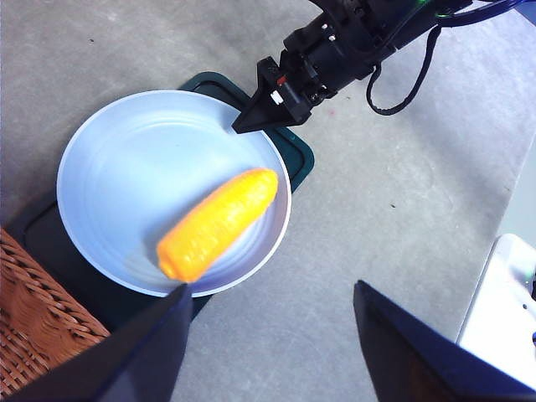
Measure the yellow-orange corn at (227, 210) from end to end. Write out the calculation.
Actual size ≈ 14.0 cm
Endpoints: (165, 273), (269, 169)
Size in the image = √((269 − 165)² + (273 − 169)²) = 147 px
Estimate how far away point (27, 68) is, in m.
0.379
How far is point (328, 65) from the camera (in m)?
0.322
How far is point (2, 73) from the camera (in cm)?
36.9
